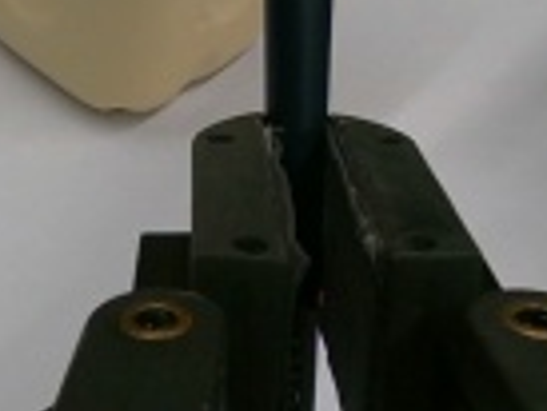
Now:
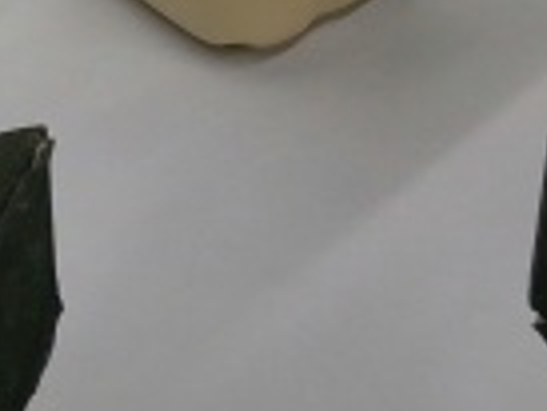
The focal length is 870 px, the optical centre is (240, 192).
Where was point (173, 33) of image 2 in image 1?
[60, 95]
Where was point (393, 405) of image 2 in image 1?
out of view
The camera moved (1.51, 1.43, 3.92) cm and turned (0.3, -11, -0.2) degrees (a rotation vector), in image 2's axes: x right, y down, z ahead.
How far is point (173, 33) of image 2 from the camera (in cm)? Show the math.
In image 1: (60, 95)
Lens distortion: small
Without the rotation = (60, 95) rotated by (-0.3, 11, 0.2) degrees = (230, 101)
Disparity in y = 101 - 33 = 68 px
Pixels from centre = 101 - 192 = -91 px
Depth = (focal length * move down - pixels from centre * move ahead) / disparity = (870 * 1.43 - (-91) * 3.92) / 68 = (1244.1 - (-356.72)) / 68 = 1600.82 / 68 = 23.5 cm
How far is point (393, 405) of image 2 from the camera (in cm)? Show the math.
In image 1: out of view, so can't triangulate
Estimated depth ≈ 17.0 cm
